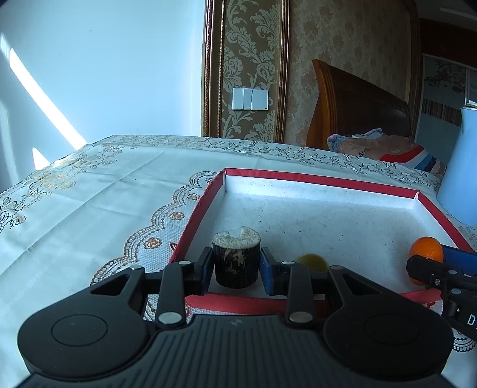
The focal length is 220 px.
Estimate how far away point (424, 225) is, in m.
0.241
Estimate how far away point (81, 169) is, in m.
0.367
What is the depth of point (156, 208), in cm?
26.3
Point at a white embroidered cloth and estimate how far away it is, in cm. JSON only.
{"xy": [111, 205], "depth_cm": 26.2}
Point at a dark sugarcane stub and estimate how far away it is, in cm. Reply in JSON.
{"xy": [235, 248], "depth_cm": 13.0}
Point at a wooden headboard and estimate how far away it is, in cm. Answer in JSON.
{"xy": [351, 105], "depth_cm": 111.7}
